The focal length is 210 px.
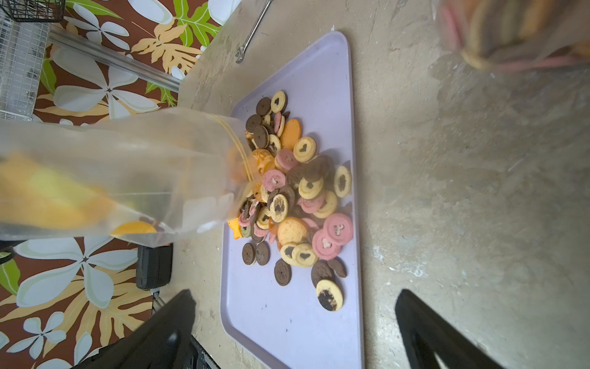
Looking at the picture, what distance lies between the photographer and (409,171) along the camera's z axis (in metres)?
0.182

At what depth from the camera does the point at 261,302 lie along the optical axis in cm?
30.3

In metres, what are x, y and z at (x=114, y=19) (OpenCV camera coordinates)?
(-0.492, -0.421, 0.568)

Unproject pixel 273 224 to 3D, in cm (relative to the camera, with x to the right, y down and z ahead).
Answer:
(-2.5, 4.7, 26.3)

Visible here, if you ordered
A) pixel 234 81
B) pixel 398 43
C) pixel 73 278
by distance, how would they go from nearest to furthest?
pixel 398 43, pixel 234 81, pixel 73 278

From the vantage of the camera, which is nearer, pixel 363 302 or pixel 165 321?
pixel 165 321

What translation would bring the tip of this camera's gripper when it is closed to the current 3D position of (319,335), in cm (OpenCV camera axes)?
(2.8, 10.5, 13.3)

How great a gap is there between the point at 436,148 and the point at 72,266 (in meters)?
0.895

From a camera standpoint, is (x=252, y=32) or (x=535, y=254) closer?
(x=535, y=254)

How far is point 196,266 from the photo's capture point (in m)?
0.488

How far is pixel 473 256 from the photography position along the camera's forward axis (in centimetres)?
14.7

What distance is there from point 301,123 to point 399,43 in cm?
13.2

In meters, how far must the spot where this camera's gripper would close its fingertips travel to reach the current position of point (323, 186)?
0.140

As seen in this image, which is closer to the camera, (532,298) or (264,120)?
(532,298)

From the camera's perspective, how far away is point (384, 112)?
204 millimetres

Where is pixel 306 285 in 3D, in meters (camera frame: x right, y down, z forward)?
(0.016, 0.114, 0.248)

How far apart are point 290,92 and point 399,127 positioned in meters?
0.170

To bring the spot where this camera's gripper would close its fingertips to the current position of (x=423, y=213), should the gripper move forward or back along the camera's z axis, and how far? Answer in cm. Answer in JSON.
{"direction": "forward", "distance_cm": 7.6}

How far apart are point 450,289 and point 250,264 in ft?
0.829

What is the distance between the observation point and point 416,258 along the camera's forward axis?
17.2 cm

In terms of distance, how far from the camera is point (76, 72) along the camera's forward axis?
0.633 m

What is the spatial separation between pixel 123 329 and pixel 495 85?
0.987 m

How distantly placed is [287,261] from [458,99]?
0.220 meters

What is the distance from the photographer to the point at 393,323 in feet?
0.590

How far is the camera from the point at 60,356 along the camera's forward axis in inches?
22.01

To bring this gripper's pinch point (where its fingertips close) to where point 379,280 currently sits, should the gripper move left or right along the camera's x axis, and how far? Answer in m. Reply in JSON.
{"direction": "right", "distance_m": 0.079}

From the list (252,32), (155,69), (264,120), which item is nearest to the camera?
(264,120)
